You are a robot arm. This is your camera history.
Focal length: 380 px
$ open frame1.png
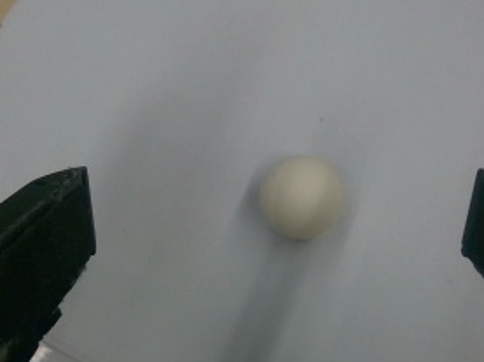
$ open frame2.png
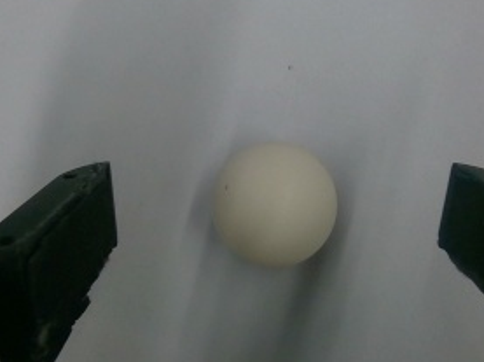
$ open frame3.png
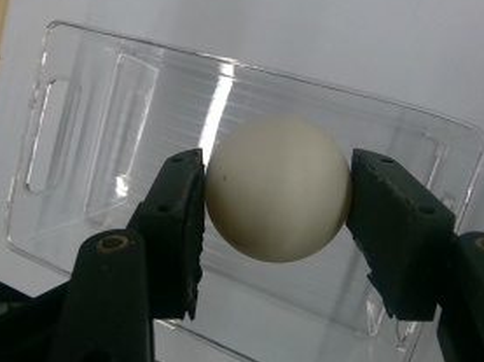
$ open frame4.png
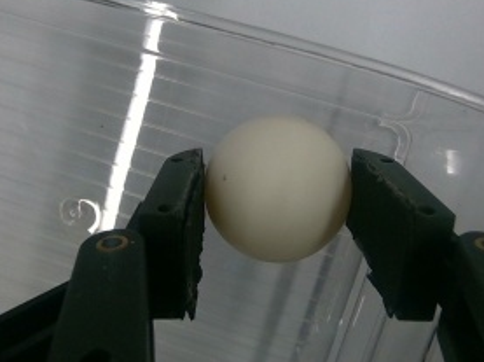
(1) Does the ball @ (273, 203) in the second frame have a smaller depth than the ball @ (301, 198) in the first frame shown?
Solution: yep
